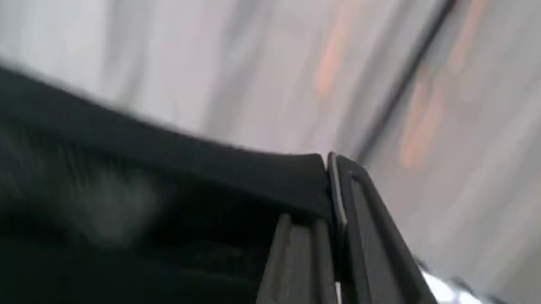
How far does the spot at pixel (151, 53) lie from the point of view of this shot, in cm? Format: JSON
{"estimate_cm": 164}
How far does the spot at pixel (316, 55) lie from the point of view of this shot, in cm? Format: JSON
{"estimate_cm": 150}
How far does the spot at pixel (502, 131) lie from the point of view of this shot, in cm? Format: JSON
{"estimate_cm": 144}
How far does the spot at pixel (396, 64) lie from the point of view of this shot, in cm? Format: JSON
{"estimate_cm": 142}
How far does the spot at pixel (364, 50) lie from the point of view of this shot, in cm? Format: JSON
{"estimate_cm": 144}
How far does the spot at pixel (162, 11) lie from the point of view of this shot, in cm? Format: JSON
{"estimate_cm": 156}
